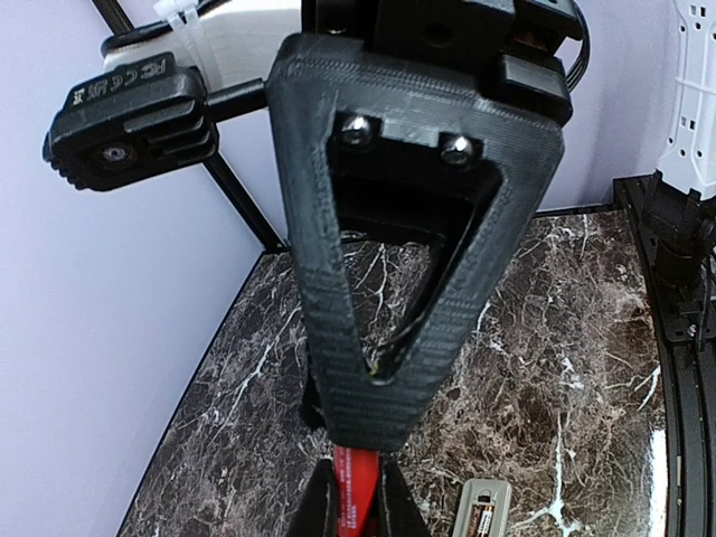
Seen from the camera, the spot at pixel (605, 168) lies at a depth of 51.5 cm.
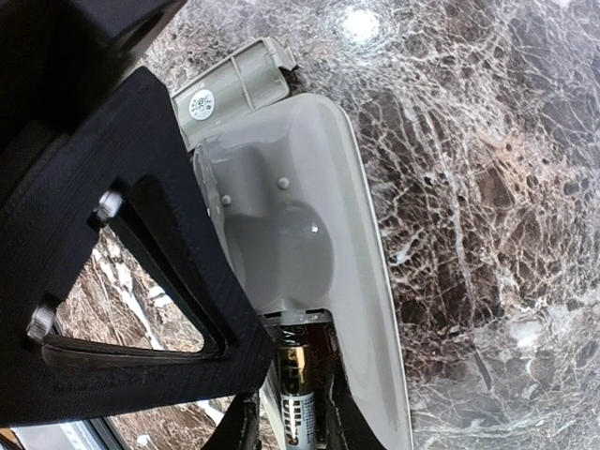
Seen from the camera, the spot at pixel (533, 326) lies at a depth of 7.8 cm.
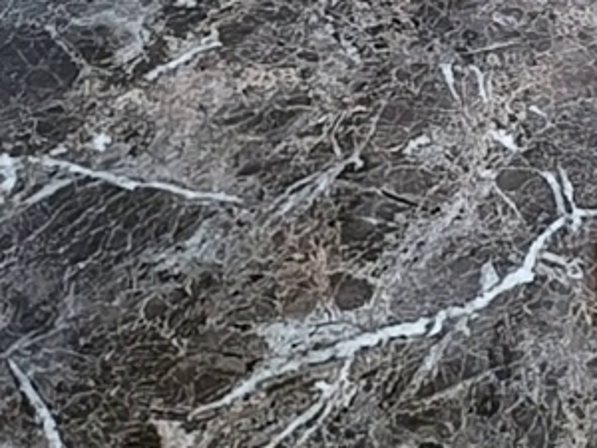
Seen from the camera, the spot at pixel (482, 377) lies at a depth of 24.8 cm.
